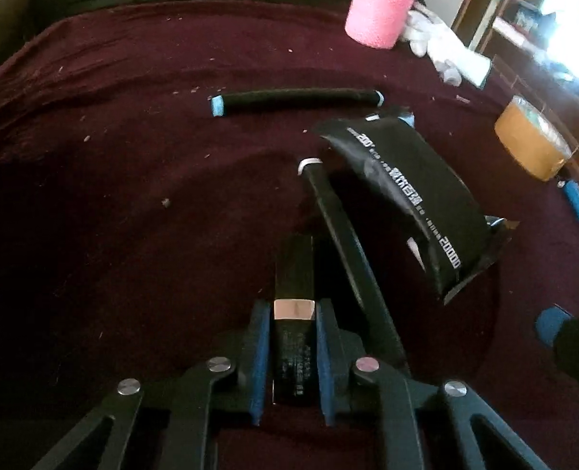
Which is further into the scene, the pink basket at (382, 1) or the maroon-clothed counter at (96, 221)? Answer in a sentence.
Looking at the pink basket at (382, 1) and the maroon-clothed counter at (96, 221), the one further back is the pink basket.
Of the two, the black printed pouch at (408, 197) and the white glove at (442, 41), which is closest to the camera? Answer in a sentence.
Between the black printed pouch at (408, 197) and the white glove at (442, 41), the one that comes first in depth is the black printed pouch.
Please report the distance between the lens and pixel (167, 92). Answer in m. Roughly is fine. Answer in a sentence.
From the viewpoint of this photo, pixel (167, 92) is 0.20 m away.
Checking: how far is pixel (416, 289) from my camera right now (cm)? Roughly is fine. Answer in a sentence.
From where the picture was taken, pixel (416, 289) is about 15 cm away.
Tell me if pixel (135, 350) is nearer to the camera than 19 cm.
Yes.
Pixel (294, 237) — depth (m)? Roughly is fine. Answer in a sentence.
The camera sees pixel (294, 237) at a depth of 0.13 m.
